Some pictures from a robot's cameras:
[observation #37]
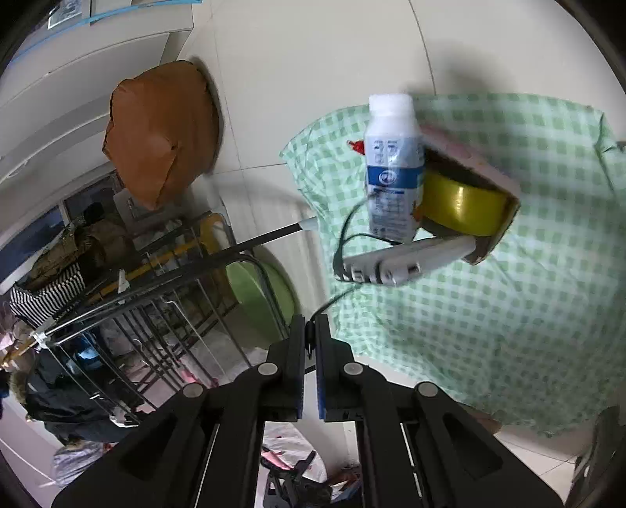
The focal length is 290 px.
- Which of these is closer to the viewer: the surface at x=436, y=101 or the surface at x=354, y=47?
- The surface at x=436, y=101.
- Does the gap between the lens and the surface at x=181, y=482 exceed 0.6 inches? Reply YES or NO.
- YES.
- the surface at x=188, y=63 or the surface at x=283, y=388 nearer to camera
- The surface at x=283, y=388.
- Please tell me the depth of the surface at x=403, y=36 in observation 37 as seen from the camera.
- 6.0 inches.
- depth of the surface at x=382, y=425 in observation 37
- 2.1 inches.
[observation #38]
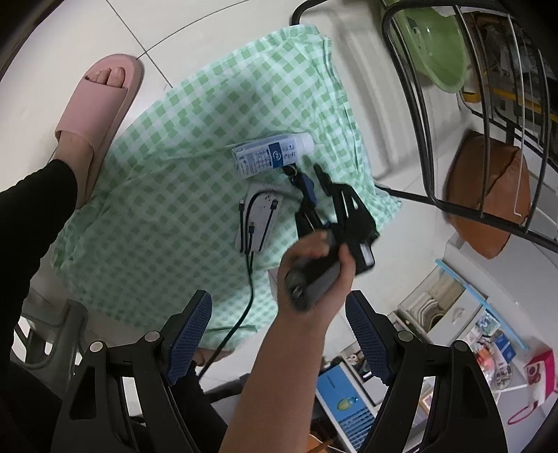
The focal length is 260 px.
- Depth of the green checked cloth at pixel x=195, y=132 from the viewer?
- 10.9 inches.
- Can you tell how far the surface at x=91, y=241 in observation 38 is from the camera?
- 10.9 inches.
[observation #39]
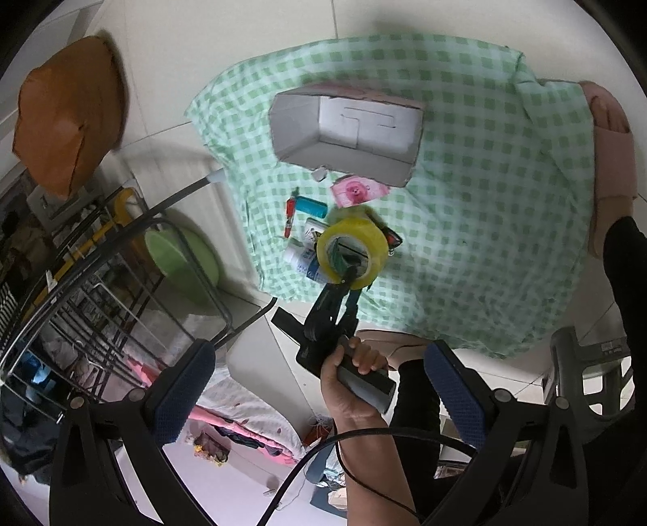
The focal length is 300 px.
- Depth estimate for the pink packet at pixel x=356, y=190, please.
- 16.7 inches.
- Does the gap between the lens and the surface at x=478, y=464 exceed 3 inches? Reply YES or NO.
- NO.
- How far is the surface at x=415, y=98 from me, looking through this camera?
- 12.7 inches.
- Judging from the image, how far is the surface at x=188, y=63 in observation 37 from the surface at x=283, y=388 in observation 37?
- 21.8 inches.
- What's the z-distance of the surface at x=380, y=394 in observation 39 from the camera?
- 13.9 inches.
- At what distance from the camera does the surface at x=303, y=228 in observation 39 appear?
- 21.7 inches.
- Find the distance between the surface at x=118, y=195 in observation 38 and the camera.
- 10.5 inches.
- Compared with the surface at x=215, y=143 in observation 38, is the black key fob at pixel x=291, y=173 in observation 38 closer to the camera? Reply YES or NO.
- NO.
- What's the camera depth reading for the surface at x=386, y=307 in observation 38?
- 36.6 inches.
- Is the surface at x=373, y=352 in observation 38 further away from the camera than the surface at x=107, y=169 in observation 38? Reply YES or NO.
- NO.
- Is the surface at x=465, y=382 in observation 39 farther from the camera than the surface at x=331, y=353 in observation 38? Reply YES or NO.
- NO.
